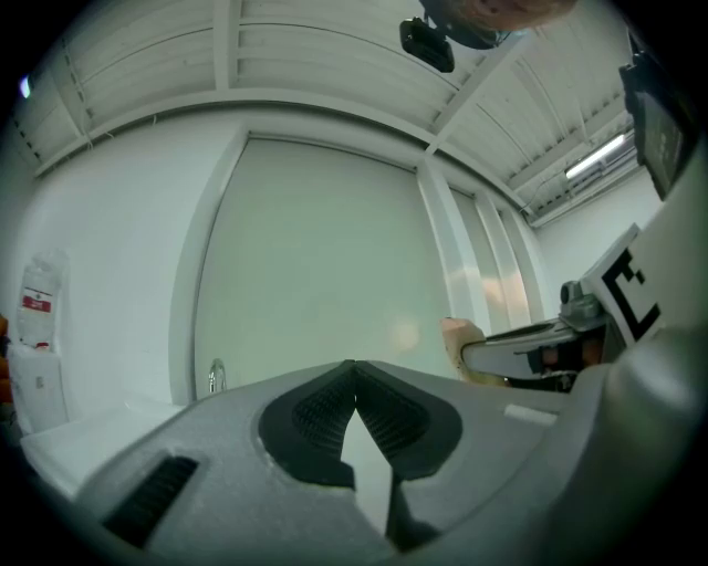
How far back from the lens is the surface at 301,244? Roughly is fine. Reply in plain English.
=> The depth of the surface at 301,244 is 85 cm.
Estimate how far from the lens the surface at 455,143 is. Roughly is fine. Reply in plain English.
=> In camera coordinates, the surface at 455,143 has a depth of 144 cm.
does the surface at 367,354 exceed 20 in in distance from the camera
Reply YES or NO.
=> YES.
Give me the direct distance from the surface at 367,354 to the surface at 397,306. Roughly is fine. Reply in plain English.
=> The actual distance between the surface at 367,354 and the surface at 397,306 is close to 32 cm.
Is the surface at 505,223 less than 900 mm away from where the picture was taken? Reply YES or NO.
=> NO.
